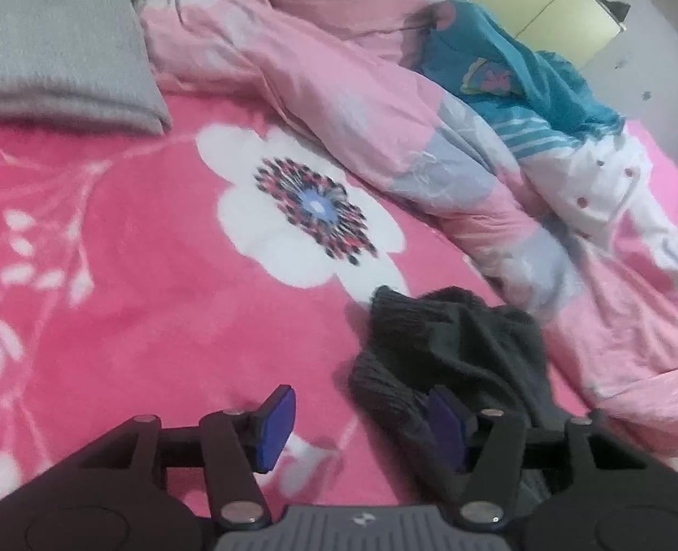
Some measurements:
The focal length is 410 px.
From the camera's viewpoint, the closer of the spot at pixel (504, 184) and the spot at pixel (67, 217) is the spot at pixel (67, 217).
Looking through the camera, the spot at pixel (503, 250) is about 0.567 meters away.
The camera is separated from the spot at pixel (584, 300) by 0.566 meters.
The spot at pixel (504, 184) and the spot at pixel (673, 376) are 0.442 meters apart.
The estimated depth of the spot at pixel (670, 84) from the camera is 1.679 meters.
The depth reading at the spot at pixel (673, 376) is 0.491 meters.
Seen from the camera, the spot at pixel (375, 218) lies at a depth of 0.423 meters.
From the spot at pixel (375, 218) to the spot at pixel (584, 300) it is 0.393 meters.
